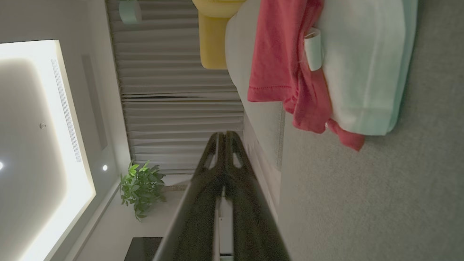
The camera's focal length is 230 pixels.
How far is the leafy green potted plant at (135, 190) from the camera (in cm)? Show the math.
Physical size ≈ 71.5 cm
Opposite edges: (121, 203), (158, 172)
Size in pixels = sqrt((158 - 121)^2 + (203 - 172)^2) = 48 px
Depth = focal length * physical size / size in pixels = 230 * 71.5 / 48 = 342.6 cm
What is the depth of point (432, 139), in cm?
12.5
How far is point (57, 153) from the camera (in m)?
2.551
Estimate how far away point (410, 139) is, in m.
0.139
